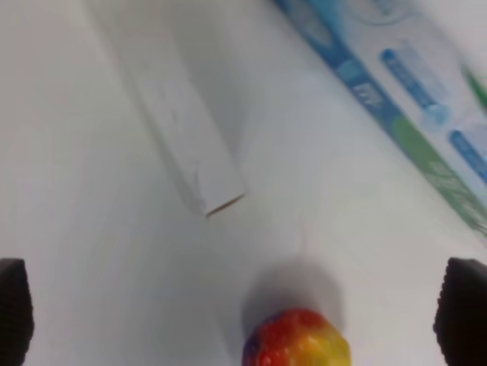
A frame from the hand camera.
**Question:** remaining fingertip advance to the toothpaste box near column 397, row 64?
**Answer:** 17.0 cm.

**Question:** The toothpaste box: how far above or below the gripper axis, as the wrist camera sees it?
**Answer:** 2.2 cm up.

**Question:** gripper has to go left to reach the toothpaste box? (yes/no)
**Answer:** No.

